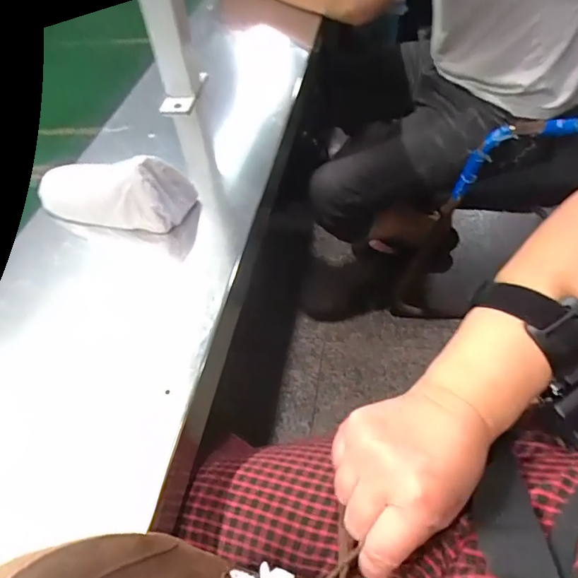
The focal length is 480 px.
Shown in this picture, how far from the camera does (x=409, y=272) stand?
1.38 m

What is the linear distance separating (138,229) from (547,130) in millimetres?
718

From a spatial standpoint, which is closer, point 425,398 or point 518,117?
point 425,398

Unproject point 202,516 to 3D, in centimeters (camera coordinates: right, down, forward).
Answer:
(-6.1, 16.2, 34.2)

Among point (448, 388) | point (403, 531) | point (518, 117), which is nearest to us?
point (403, 531)

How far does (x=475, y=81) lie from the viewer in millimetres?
953

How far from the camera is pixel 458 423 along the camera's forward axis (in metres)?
0.27

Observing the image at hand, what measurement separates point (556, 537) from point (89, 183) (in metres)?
0.47

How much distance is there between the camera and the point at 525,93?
87.5cm

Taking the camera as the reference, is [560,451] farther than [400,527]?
Yes

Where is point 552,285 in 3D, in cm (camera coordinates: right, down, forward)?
(15.9, -0.2, 29.1)

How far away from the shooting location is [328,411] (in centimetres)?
112.0

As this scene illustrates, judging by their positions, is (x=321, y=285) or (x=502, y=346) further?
(x=321, y=285)

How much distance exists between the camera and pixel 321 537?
1.044 feet

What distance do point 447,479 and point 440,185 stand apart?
798 millimetres

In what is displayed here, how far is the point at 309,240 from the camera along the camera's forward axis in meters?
1.47

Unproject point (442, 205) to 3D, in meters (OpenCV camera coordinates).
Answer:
(0.321, -0.173, 1.007)

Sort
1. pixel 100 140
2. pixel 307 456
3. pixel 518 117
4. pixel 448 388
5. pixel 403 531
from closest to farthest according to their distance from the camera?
1. pixel 403 531
2. pixel 448 388
3. pixel 307 456
4. pixel 100 140
5. pixel 518 117

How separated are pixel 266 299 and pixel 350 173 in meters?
0.53

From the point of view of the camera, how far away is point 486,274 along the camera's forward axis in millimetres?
1421

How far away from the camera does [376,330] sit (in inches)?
49.40

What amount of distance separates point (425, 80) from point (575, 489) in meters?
0.95

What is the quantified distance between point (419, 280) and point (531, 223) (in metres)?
0.46
